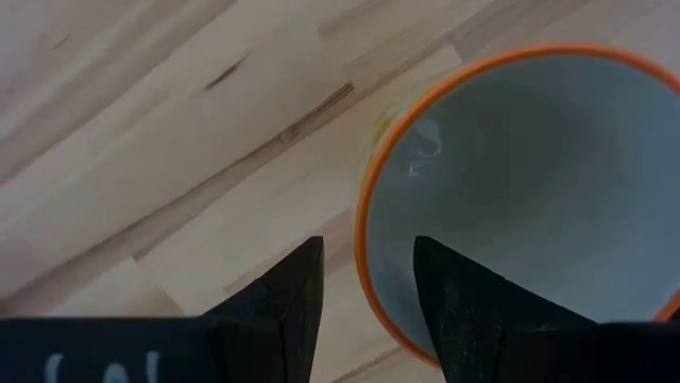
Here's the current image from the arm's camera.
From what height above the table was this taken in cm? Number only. 18.1
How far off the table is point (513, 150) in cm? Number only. 2.0
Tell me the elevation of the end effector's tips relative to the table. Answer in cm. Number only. 8.1
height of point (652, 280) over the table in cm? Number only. 10.2
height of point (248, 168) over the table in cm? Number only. 0.0
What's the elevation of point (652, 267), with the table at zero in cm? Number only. 10.0
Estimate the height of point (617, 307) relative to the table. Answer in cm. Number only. 9.9
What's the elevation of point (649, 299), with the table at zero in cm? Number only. 10.4
